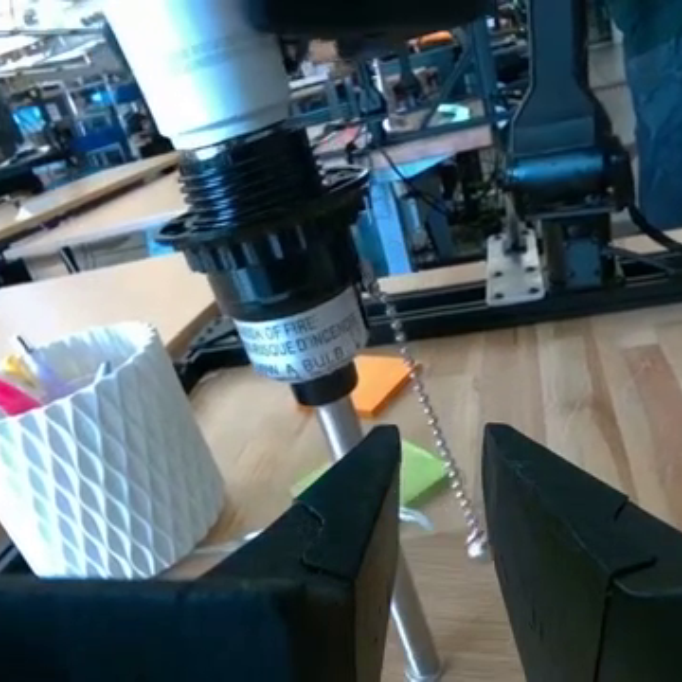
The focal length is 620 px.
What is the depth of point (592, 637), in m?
0.063
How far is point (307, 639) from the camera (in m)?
0.036
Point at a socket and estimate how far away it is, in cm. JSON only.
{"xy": [269, 228], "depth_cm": 15.4}
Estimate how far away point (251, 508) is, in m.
0.390
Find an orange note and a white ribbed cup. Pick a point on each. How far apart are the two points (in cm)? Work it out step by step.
Orange note: pixel (379, 385), depth: about 47.7 cm
White ribbed cup: pixel (88, 455), depth: about 31.4 cm
Offset across the image: about 14.9 cm
Depth offset = 47.7 - 31.4 = 16.3 cm
Total distance = sqrt(offset across the image^2 + depth offset^2) = sqrt(14.9^2 + 16.3^2) = 22.1 cm
